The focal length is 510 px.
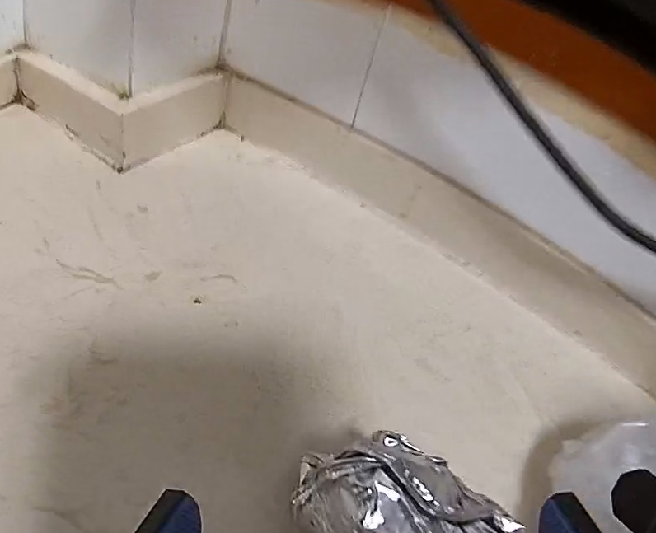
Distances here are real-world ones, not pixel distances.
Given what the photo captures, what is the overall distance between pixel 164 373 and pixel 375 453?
0.100 m

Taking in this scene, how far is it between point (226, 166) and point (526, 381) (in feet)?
0.703

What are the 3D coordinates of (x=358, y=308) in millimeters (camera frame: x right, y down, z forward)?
(14, 20, 245)

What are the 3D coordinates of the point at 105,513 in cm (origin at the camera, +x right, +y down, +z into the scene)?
(-7.9, 8.1, 15.1)

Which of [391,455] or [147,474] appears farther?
[147,474]

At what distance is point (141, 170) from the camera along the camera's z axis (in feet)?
0.980

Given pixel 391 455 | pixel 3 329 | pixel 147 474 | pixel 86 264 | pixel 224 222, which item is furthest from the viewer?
pixel 224 222

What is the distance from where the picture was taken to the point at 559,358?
24.7 cm

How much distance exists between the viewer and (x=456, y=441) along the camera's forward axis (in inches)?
7.85

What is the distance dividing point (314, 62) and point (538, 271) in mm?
178

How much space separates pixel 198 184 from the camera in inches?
11.66

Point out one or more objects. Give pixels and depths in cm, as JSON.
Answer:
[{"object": "crumpled foil ball", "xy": [407, 525], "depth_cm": 12.9}, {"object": "cream counter", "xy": [57, 348], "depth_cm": 19.7}, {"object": "plastic wad", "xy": [625, 451], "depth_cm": 15.6}, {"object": "low kerb", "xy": [123, 126], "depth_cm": 28.7}]

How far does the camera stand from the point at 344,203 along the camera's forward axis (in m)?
0.306

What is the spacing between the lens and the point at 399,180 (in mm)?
293

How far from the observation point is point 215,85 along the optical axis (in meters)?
0.331

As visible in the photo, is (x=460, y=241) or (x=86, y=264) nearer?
(x=86, y=264)

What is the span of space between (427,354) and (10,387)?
0.609 ft

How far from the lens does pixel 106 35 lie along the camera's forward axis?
0.929 ft
